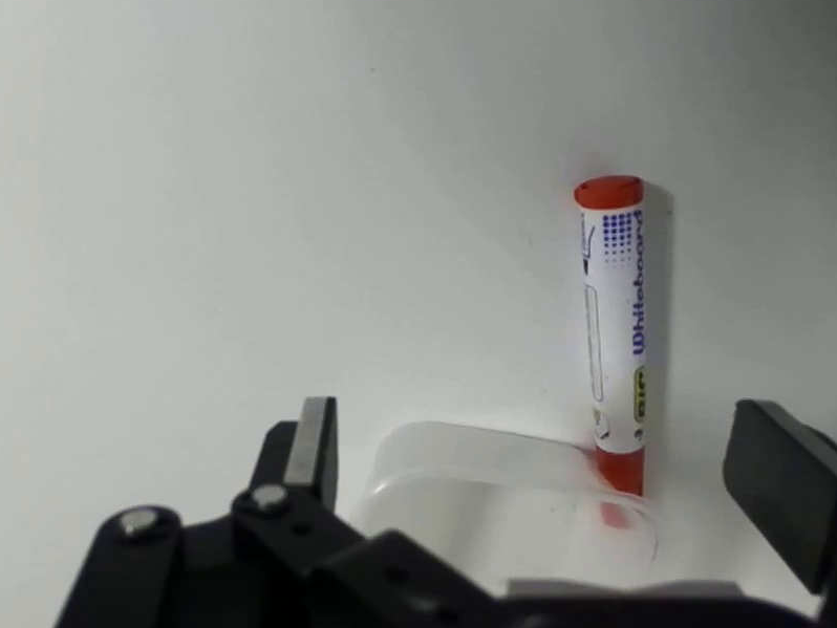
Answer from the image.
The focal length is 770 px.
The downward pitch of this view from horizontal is 68°.
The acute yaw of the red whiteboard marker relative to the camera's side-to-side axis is 81°.
